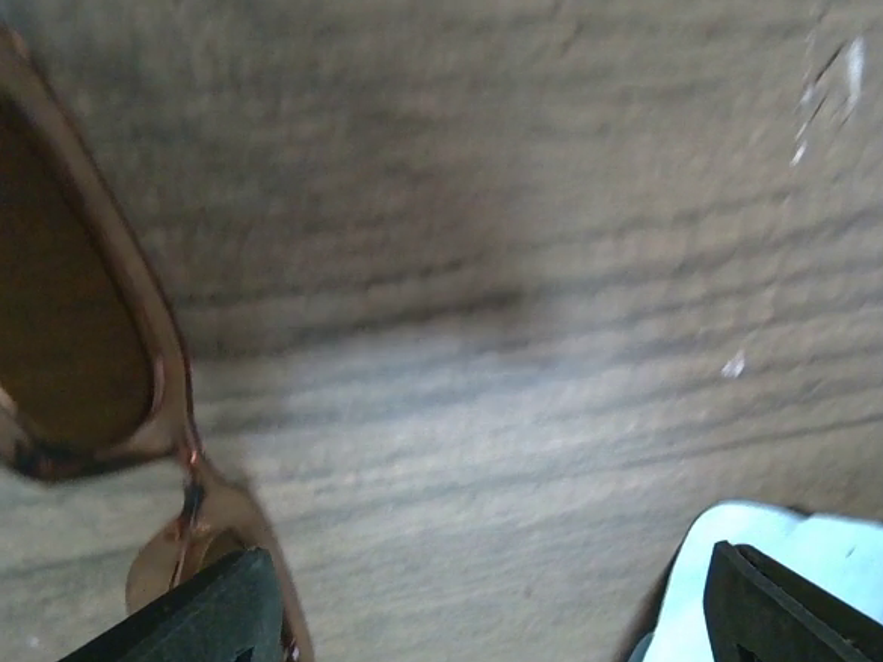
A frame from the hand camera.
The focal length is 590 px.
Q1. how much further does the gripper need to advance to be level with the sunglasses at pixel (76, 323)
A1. Something like 2.5 cm.

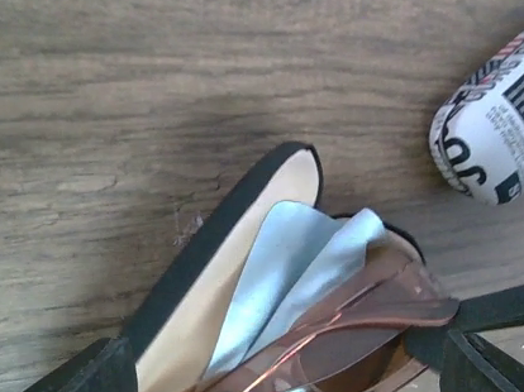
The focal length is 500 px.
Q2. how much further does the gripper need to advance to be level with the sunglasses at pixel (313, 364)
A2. Something like 5.5 cm.

